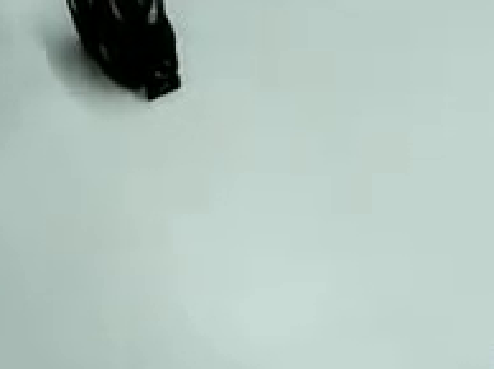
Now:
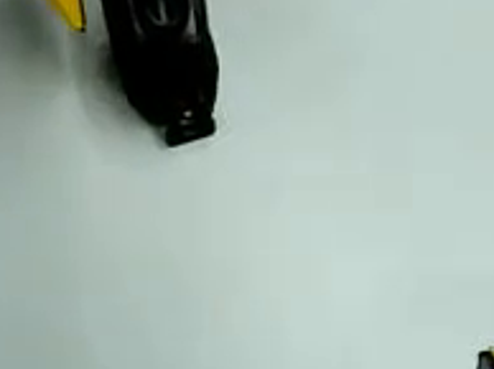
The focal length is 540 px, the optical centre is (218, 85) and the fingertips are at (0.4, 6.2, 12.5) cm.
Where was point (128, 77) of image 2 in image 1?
[105, 56]
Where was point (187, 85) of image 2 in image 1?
[153, 55]
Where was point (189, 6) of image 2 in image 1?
out of view
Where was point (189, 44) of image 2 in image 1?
[153, 24]
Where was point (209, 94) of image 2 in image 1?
[172, 59]
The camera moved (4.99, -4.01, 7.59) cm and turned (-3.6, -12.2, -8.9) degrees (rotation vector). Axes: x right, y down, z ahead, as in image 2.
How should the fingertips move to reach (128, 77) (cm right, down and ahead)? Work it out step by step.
Match in image 1: (105, 56)
Lens distortion: small
Without the rotation = (105, 56) rotated by (3.6, 12.2, 8.9) degrees = (229, 15)
Parallax in x = 229 - 128 = 101 px
Pixels from centre = 229 - 218 = 11 px
Depth = (focal length * move right - pixels from centre * move ahead) / parallax = (540 * 4.99 - 11 * 7.59) / 101 = (2694.6 - 83.49) / 101 = 2611.11 / 101 = 25.9 cm
Right of the camera = (x - centre x) * depth / focal length = (128 - 218) * 25.9 / 540 = -4.3 cm
Down from the camera = (y - centre y) * depth / focal length = (77 - 85) * 25.9 / 540 = -0.4 cm
Offset = (right, down, depth) - fingertips = (-4.3, -0.4, 25.9) - (0.4, 6.2, 12.5) = (-4.7, -6.6, 13.4) cm
Would closing now pinch that exact spot? no
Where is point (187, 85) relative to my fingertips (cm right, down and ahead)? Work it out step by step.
Match in image 1: (153, 55)
Lens distortion: small
Without the rotation = (153, 55) rotated by (3.6, 12.2, 8.9) degrees = (276, 20)
Parallax in x = 276 - 187 = 89 px
Pixels from centre = 276 - 218 = 58 px
Depth = (focal length * move right - pixels from centre * move ahead) / parallax = (540 * 4.99 - 58 * 7.59) / 89 = (2694.6 - 440.22) / 89 = 2254.38 / 89 = 25.3 cm
Right of the camera = (x - centre x) * depth / focal length = (187 - 218) * 25.3 / 540 = -1.5 cm
Down from the camera = (y - centre y) * depth / focal length = (85 - 85) * 25.3 / 540 = 0.0 cm
Offset = (right, down, depth) - fingertips = (-1.5, 0.0, 25.3) - (0.4, 6.2, 12.5) = (-1.9, -6.2, 12.8) cm
Would closing now pinch that exact spot? no
